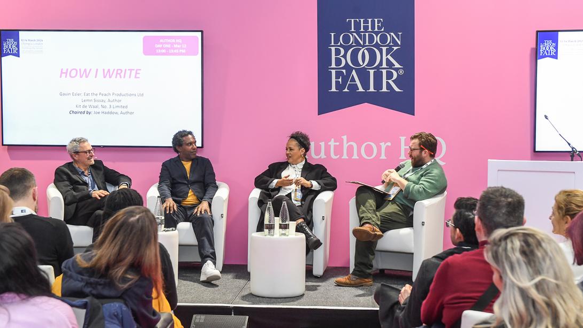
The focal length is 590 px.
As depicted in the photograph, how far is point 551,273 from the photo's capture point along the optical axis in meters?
1.49

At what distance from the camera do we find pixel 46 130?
5.80 m

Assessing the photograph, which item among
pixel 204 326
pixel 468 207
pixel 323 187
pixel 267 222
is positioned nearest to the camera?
pixel 468 207

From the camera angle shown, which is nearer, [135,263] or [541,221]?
[135,263]

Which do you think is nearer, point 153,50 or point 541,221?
point 541,221

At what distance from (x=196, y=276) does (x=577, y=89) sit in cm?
384

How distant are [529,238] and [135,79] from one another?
4.84 metres

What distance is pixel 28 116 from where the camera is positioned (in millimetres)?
5780

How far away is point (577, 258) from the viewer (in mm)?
2284

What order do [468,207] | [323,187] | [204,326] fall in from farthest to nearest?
[323,187] → [204,326] → [468,207]

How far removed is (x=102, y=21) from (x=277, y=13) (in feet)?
5.66

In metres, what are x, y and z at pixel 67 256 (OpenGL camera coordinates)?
(-1.12, -0.46, -2.97)

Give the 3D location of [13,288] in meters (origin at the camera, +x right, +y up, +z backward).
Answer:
(-0.78, -0.35, -1.65)

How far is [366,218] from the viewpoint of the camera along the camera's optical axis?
4.80 metres

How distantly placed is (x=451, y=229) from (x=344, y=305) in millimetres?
1641

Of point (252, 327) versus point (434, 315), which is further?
point (252, 327)

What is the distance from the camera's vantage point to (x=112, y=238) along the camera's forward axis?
2.16 meters

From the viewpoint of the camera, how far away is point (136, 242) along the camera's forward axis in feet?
7.09

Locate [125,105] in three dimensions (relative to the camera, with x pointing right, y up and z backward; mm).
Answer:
(-1621, 570, -5781)

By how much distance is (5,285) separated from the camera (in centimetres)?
165

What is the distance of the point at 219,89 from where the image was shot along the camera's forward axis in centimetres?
578

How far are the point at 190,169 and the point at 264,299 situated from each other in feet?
5.56

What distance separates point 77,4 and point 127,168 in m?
1.69
